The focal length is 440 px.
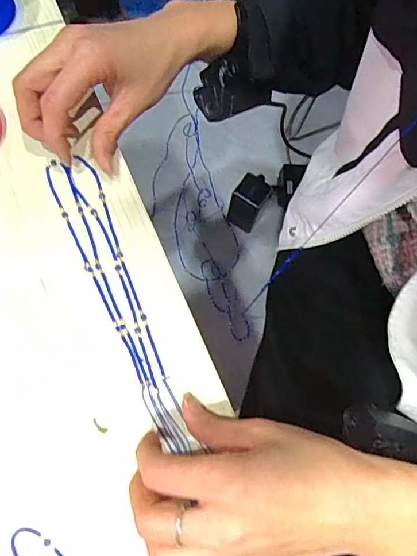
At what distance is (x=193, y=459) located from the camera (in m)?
0.218

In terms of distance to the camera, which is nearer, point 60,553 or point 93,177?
point 60,553

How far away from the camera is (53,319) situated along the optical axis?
0.317 meters

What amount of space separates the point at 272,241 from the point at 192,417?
0.593 metres

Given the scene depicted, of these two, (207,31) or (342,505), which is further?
(207,31)

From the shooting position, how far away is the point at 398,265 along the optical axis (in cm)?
34.5

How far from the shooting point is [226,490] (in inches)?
8.22

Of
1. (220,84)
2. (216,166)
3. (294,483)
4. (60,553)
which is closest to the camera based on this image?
(294,483)

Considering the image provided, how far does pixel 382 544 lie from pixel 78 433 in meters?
0.190

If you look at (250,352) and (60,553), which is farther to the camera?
(250,352)

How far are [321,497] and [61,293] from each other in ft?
0.708

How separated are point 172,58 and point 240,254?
0.539 m

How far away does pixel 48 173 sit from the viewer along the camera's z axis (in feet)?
1.021

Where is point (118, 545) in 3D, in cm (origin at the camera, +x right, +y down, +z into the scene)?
(-5.4, 16.0, 26.8)

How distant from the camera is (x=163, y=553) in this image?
8.78 inches

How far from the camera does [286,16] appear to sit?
1.087ft

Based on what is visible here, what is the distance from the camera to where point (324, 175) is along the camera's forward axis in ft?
1.295

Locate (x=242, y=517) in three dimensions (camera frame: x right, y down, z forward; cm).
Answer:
(1.6, 11.1, 20.7)

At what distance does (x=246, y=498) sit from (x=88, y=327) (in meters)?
0.169

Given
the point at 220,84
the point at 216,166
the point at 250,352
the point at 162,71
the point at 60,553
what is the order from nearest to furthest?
the point at 60,553 → the point at 162,71 → the point at 220,84 → the point at 250,352 → the point at 216,166

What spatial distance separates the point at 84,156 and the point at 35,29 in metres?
0.115

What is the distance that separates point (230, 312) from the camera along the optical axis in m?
0.785

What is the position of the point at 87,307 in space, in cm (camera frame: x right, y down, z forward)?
(-9.0, 2.1, 32.4)
